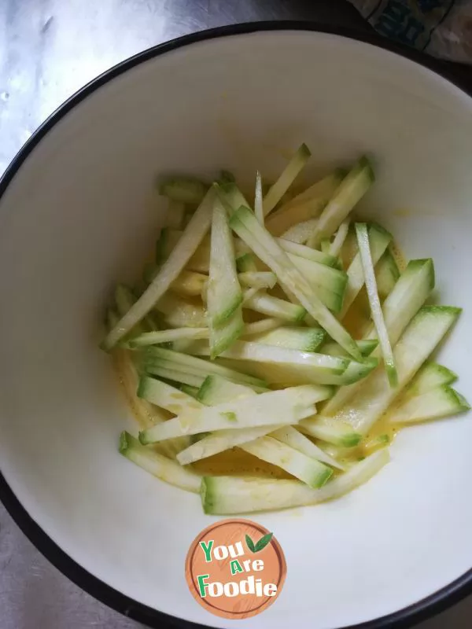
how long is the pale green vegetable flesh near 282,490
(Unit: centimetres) I make the pale green vegetable flesh near 282,490 about 6.2 cm.
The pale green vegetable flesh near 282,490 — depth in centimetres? Its depth is about 29.7 cm.
